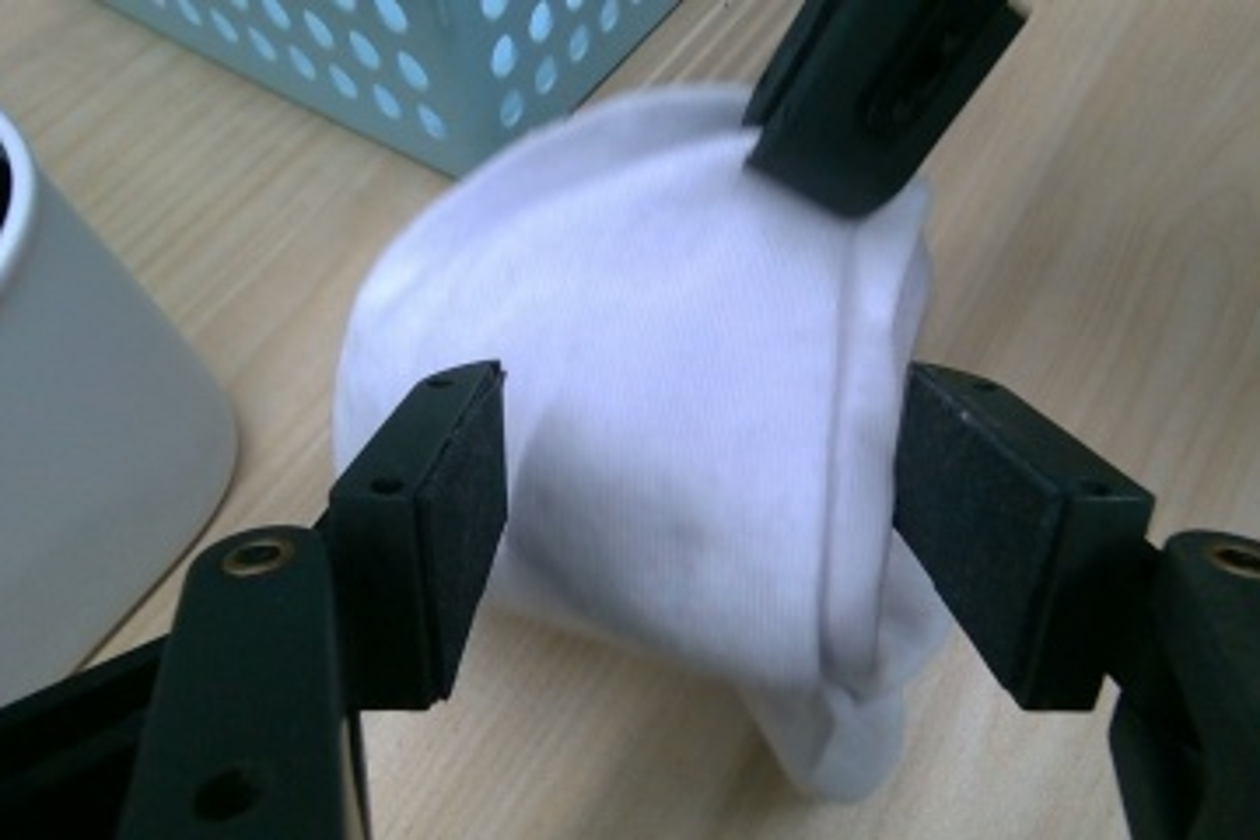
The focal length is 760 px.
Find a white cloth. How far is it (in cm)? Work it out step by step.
Location: (691, 309)
Endpoints: (569, 624), (816, 208)
Apparent size = sqrt((816 - 569)^2 + (624 - 208)^2) = 484 px
Actual size ≈ 6.9 cm
Depth = focal length * actual size / apparent size = 760 * 6.9 / 484 = 10.8 cm
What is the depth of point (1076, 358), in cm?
18.6
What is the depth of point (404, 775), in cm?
14.4
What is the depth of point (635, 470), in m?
0.106
